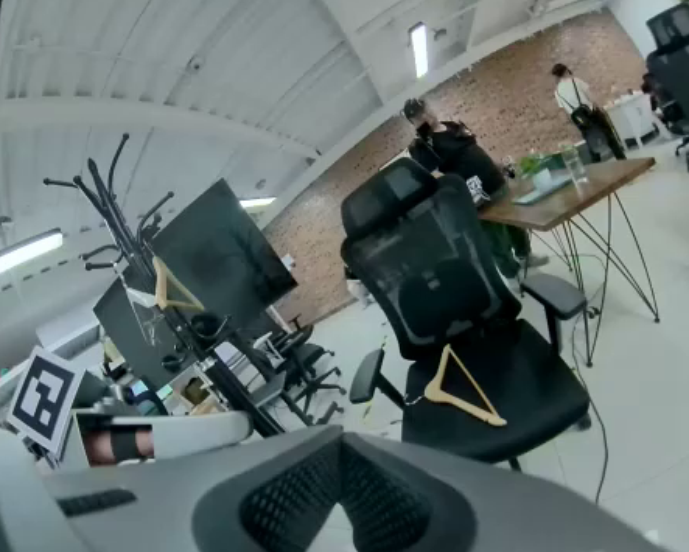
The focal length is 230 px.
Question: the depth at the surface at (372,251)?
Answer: Approx. 861 mm

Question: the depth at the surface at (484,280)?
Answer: Approx. 726 mm

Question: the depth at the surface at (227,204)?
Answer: Approx. 1127 mm

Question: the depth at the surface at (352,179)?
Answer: Approx. 4038 mm

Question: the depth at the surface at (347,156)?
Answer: Approx. 3966 mm

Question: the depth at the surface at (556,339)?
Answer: Approx. 522 mm

